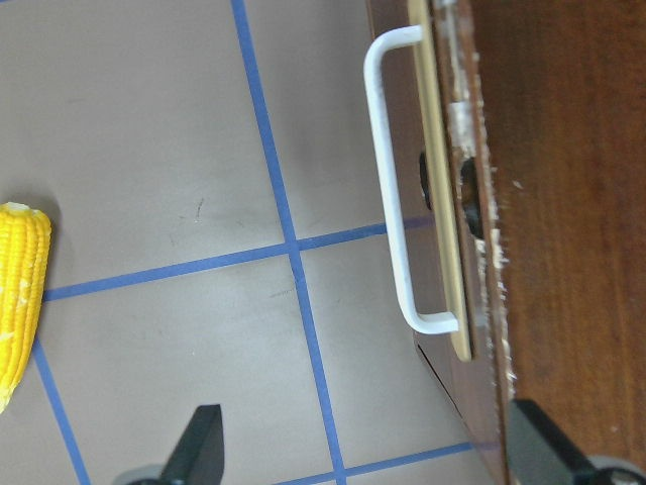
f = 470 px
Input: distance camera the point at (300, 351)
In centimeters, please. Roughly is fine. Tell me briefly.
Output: Close to 44 centimeters.
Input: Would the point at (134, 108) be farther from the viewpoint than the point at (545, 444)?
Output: yes
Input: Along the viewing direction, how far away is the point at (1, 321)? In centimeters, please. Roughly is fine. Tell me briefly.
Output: It's about 36 centimeters away.
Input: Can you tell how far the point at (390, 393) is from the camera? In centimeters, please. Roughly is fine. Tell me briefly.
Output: 45 centimeters from the camera.
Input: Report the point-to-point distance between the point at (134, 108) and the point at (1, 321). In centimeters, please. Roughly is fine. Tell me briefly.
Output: Roughly 20 centimeters.
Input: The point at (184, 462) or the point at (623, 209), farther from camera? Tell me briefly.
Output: The point at (623, 209) sits farther back.
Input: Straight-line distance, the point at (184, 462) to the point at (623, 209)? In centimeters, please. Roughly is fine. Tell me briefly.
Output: Roughly 20 centimeters in a straight line.
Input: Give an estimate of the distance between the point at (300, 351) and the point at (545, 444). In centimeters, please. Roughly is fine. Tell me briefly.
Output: Roughly 33 centimeters in a straight line.
